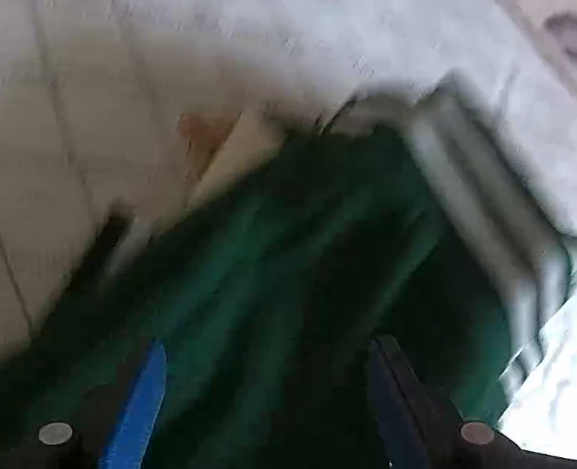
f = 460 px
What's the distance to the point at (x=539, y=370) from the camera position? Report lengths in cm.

39.9 cm

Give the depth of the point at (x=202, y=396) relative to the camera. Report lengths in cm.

24.0 cm

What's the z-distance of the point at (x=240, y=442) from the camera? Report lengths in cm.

24.2 cm

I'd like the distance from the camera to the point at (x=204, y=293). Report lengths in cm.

23.8 cm

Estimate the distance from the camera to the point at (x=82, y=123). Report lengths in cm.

25.2 cm

